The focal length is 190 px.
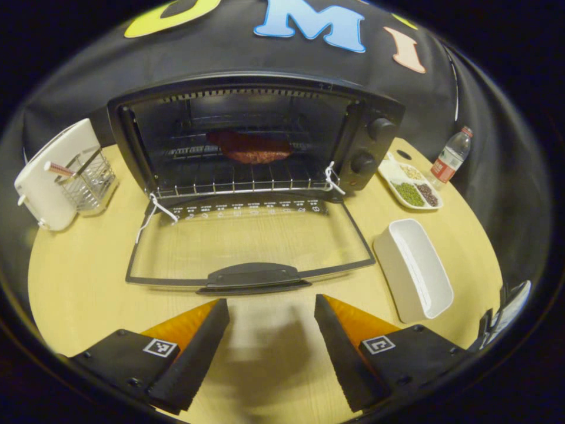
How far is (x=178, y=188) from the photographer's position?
23.4 centimetres

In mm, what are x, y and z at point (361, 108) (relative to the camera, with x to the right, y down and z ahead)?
(94, -137, 175)

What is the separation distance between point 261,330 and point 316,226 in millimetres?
173

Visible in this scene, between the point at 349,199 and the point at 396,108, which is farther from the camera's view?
the point at 349,199

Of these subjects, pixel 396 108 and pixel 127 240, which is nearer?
pixel 396 108

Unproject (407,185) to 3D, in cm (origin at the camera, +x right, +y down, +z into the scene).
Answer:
(27.8, -6.7, 34.7)

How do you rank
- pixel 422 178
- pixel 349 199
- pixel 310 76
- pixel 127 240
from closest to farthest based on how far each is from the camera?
pixel 310 76, pixel 127 240, pixel 349 199, pixel 422 178

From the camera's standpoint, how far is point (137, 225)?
228 millimetres

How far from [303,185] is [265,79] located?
168 mm

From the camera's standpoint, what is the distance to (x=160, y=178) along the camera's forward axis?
22.6 centimetres

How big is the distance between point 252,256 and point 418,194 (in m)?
0.366

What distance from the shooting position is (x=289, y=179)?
0.262 metres

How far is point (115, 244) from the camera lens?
19.8cm

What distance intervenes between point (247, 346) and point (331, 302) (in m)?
0.113

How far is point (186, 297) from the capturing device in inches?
6.99

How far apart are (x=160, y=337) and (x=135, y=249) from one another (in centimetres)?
13.4

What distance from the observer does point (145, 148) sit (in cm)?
17.6

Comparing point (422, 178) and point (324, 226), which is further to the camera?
point (422, 178)

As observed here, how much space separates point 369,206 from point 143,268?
0.370 m

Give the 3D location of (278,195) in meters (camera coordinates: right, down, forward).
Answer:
(-0.006, -0.029, 0.296)

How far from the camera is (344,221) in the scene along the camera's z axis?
27.9cm

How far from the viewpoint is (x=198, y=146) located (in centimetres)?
27.7

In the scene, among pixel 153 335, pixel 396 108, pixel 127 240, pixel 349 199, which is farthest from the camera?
pixel 349 199
